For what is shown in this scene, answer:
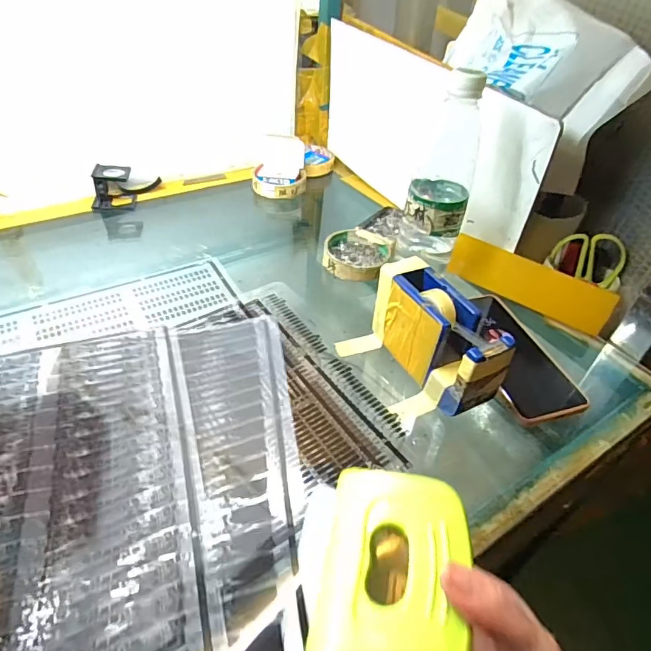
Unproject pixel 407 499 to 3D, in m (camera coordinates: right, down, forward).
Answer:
(0.044, 0.094, 0.246)

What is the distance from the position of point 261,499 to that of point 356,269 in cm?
31.8

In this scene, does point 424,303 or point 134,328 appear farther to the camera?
point 134,328

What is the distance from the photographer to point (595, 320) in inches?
19.70

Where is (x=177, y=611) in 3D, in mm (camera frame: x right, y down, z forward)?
(-80, 156, 249)

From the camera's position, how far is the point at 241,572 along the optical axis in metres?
0.258

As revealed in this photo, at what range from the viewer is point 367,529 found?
23.9cm

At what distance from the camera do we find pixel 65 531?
1.004 ft

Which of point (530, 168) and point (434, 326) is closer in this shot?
point (434, 326)

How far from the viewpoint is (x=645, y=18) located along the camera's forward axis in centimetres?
47.1

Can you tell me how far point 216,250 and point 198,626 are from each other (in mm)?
697

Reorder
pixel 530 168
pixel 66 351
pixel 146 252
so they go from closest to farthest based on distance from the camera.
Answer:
pixel 66 351 → pixel 530 168 → pixel 146 252

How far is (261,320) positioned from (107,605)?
0.897 ft

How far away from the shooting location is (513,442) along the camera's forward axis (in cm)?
59.3

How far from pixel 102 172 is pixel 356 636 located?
62.5cm

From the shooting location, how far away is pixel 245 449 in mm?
337

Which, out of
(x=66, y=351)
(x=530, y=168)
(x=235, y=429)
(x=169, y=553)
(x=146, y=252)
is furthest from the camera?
(x=146, y=252)

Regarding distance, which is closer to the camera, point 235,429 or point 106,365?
point 235,429

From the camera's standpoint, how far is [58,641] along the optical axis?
253mm

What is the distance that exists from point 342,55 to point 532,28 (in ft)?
1.013

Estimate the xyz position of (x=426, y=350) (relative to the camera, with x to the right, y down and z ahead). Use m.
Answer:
(0.089, 0.022, 0.403)

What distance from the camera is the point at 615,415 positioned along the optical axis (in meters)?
0.424

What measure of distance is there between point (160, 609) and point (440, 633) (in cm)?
15.3
